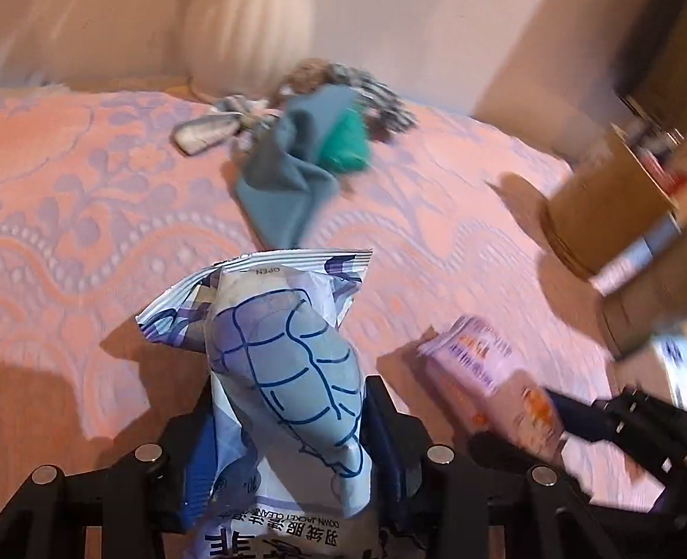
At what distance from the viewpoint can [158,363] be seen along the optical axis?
0.416 ft

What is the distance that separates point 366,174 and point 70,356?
0.203 meters

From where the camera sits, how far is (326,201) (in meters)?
0.189

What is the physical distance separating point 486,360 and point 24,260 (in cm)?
21.7

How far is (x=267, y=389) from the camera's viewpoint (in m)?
0.084

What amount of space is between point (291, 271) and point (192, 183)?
0.345 ft

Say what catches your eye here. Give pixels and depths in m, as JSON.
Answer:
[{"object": "crinkly blue-white wipes pouch", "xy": [278, 369], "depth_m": 0.086}]

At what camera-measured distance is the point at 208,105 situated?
0.731 feet

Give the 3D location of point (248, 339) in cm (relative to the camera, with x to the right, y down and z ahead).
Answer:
(-2.4, 1.6, 9.1)

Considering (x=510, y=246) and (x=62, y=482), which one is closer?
(x=62, y=482)

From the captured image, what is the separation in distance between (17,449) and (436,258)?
236 mm

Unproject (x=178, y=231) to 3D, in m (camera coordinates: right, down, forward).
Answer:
(-0.080, -0.024, 0.162)

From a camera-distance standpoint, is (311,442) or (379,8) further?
(379,8)

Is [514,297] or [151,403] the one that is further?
[514,297]

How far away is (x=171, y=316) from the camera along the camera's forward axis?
0.110 metres

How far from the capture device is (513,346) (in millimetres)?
202

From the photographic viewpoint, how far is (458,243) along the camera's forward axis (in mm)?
233

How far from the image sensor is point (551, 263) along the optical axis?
270 millimetres
